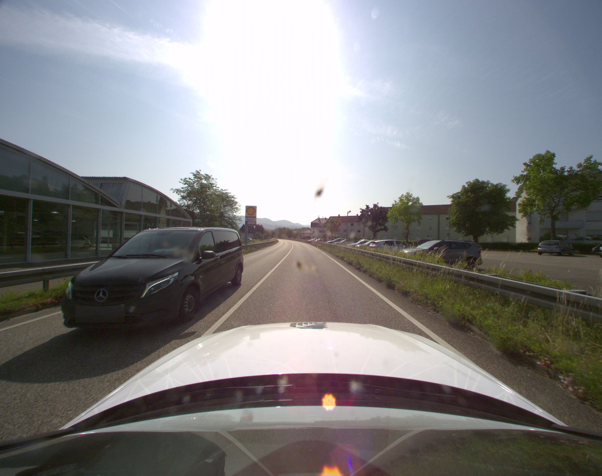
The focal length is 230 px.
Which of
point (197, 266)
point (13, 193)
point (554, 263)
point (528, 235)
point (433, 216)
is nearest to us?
point (197, 266)

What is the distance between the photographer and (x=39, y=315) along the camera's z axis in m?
4.74

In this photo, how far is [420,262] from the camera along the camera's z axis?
658 centimetres

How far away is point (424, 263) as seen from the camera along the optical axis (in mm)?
6114

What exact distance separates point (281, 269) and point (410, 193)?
39.4m

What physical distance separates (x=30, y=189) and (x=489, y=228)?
60.2 metres

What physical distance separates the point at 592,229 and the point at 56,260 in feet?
197

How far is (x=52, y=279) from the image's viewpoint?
18.6 ft

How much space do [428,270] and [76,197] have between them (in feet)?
70.3

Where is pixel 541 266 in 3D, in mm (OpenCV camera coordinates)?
(13368, 1695, 12767)

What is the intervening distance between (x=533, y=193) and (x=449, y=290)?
30455 mm

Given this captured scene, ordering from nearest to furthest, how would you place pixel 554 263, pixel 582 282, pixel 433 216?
pixel 582 282, pixel 554 263, pixel 433 216

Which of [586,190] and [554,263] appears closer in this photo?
[554,263]

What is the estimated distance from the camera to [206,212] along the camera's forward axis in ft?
168

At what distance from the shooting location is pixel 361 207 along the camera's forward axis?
51.9 m

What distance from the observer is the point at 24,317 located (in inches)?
183

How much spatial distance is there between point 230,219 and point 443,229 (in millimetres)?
60287

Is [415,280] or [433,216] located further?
[433,216]

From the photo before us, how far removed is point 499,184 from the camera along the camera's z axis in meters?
39.2

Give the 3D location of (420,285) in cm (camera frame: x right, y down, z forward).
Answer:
(285, 118, 558)

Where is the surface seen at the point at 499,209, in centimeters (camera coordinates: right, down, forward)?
(3460, -474, 4011)

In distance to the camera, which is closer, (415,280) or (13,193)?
(415,280)

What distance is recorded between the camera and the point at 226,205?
66.5 metres
